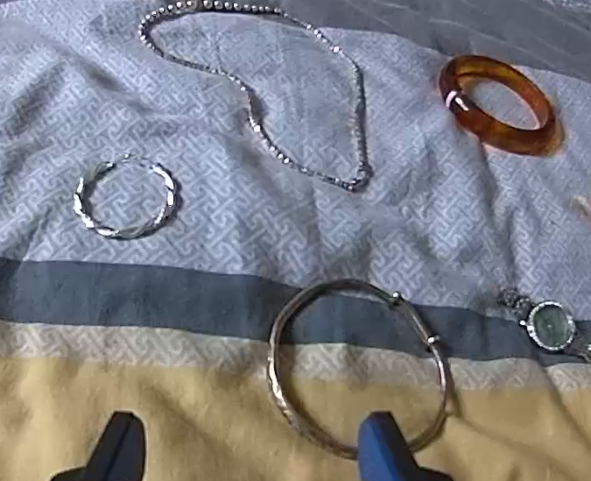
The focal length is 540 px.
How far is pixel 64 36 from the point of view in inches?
10.08

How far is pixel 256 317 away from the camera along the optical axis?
0.188m

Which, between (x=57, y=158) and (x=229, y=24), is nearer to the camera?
(x=57, y=158)

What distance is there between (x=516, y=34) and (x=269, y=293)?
30.0cm

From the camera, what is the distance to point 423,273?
0.218 m

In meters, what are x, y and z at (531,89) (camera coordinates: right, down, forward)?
(0.150, -0.097, 0.311)

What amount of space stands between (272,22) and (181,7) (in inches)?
2.10

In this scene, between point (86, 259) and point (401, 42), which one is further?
point (401, 42)

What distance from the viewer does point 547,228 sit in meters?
0.251

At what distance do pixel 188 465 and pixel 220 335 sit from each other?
1.84 inches

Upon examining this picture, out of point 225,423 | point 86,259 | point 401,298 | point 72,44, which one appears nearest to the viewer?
point 225,423

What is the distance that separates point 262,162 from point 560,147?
185mm

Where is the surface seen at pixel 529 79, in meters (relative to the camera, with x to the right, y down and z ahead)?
(0.154, -0.107, 0.319)

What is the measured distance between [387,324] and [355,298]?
1.6 centimetres

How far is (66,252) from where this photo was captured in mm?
185

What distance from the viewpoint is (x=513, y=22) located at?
1.228 feet

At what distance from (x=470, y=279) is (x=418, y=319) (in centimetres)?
3.6

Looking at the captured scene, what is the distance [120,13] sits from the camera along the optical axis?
10.81 inches

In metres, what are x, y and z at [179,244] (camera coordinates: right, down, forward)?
(-0.043, 0.001, 0.197)

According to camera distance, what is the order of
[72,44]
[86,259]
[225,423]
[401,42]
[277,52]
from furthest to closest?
[401,42] → [277,52] → [72,44] → [86,259] → [225,423]

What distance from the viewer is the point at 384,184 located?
9.51 inches

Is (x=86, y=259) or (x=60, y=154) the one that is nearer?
(x=86, y=259)

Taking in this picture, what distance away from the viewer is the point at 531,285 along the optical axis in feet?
0.757
